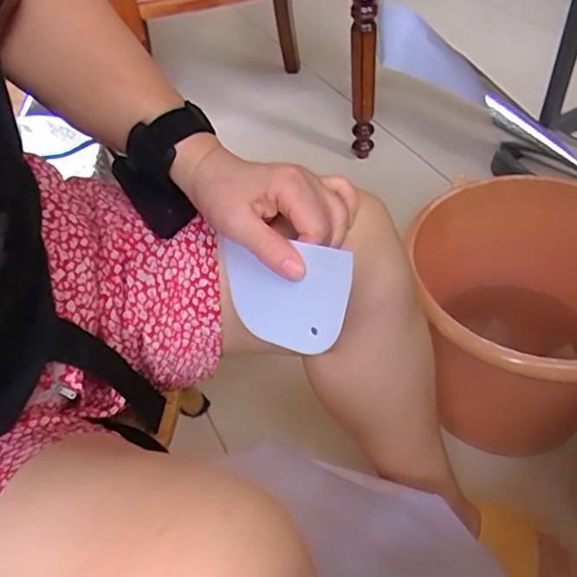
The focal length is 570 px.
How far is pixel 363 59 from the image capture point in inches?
39.61

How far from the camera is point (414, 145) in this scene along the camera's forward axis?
1.17m

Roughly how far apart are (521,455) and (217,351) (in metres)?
0.45

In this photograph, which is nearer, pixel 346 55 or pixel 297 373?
pixel 297 373

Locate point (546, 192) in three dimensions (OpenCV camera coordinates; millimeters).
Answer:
(301, -112, 669)

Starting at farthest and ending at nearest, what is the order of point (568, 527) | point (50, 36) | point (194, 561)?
point (568, 527) → point (50, 36) → point (194, 561)

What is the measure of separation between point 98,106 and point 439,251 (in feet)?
1.73

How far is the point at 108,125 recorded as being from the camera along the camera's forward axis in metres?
0.39

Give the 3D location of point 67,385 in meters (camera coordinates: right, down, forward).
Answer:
(-0.147, 0.065, 0.381)

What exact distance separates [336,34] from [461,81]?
29.4 cm

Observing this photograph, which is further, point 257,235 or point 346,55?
point 346,55

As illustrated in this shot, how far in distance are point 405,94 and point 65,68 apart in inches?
41.31

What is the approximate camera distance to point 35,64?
37.0 centimetres

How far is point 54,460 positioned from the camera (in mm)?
316

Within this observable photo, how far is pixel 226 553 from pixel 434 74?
3.886ft

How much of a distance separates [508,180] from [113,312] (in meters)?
0.49

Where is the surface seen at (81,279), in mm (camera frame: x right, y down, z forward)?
(-149, -7, 412)

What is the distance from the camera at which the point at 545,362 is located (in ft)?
1.71

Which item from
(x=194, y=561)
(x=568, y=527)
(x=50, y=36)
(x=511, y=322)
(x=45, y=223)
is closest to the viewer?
(x=194, y=561)

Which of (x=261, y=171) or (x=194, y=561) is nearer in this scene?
(x=194, y=561)

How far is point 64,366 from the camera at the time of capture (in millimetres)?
376

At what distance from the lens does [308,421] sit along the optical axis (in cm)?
67.4

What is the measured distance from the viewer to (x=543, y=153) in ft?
3.45
